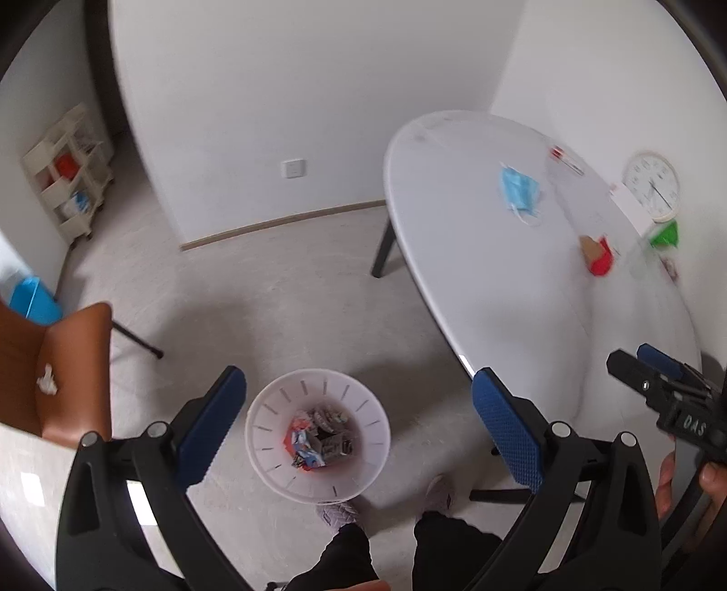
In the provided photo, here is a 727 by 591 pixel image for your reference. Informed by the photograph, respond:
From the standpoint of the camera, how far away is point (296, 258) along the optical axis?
4.211 feet

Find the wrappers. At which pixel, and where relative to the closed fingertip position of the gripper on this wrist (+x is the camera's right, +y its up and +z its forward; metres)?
[318,439], offset (-0.093, -0.303, 0.457)

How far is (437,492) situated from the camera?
2.533ft

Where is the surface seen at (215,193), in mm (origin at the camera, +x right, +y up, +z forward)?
(-641, 449, 1073)

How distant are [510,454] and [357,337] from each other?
1048 millimetres

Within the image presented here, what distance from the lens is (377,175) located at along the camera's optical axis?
134.0 centimetres

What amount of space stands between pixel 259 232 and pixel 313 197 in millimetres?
328

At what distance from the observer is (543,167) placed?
615 mm

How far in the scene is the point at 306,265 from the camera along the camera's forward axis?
1269 millimetres

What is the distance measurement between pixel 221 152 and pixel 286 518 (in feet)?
4.563

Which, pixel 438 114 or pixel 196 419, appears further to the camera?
pixel 438 114

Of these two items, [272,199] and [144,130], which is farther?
[272,199]

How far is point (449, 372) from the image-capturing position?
3.504 ft

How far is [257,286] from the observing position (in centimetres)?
118.5

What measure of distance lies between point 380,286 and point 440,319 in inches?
36.66

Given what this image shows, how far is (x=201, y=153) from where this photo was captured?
2.890 ft

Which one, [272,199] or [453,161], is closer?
[453,161]

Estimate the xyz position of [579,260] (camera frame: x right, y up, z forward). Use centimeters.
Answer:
(43.2, 6.7, 41.9)
